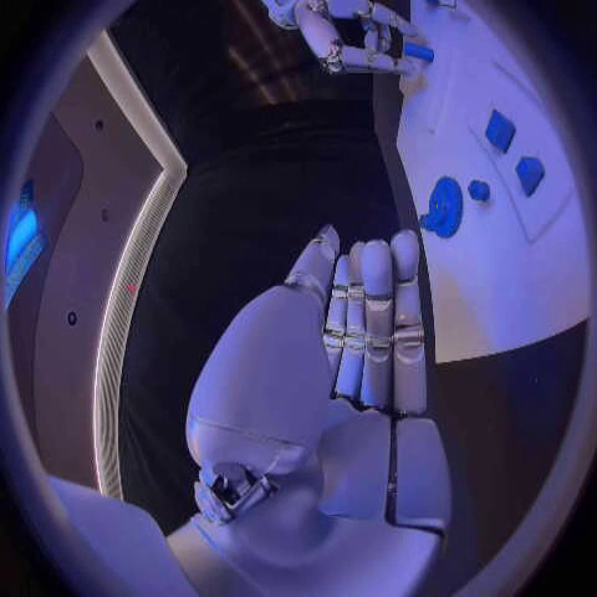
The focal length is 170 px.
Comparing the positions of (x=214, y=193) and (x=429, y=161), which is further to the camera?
(x=214, y=193)

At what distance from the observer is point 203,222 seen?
3.073 ft

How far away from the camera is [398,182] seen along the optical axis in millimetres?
307

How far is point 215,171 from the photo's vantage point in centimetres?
112.5

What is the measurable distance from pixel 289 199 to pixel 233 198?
15.30 inches

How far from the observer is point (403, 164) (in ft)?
0.869

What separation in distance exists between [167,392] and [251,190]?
102.2 centimetres

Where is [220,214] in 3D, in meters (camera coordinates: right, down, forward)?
(-0.482, -0.405, 0.912)

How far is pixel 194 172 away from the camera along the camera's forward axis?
4.016 ft

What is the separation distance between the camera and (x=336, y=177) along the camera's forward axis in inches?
31.00

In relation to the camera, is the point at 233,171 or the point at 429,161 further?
the point at 233,171

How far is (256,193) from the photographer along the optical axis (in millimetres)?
890

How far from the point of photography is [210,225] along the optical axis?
90.2 centimetres

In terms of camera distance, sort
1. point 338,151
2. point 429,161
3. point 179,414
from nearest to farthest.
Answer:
point 429,161 → point 179,414 → point 338,151

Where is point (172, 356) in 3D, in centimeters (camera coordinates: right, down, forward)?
(-66.3, 24.4, 70.5)

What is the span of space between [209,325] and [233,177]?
0.842 meters

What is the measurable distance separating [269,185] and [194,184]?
32.04 inches

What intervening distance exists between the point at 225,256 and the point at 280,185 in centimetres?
43.3

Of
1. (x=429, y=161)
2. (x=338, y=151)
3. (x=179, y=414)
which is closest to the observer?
(x=429, y=161)

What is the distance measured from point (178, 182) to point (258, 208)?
3.579ft

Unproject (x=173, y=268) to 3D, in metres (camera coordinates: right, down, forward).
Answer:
(-0.805, -0.151, 0.888)

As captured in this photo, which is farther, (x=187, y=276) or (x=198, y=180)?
(x=198, y=180)

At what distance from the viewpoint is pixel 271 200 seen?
83.8 cm
